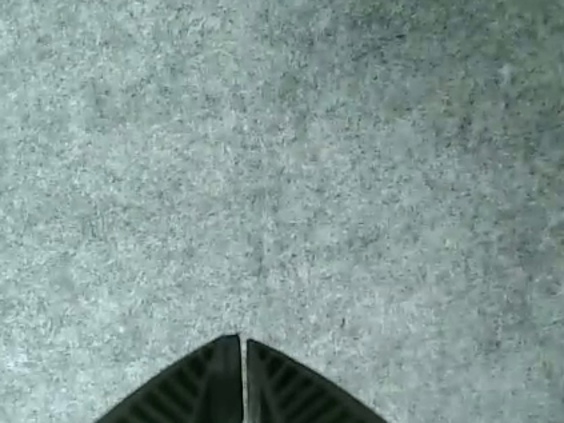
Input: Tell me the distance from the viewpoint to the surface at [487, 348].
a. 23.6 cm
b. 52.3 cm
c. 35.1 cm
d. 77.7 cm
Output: a. 23.6 cm
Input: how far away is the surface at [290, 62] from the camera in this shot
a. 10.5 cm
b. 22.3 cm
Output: b. 22.3 cm
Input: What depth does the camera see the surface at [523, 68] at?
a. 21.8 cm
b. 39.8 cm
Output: a. 21.8 cm
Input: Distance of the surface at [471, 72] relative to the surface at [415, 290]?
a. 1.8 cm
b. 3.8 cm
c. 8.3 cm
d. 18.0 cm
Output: c. 8.3 cm
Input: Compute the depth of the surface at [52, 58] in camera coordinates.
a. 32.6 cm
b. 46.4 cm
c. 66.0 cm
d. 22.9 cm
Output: d. 22.9 cm
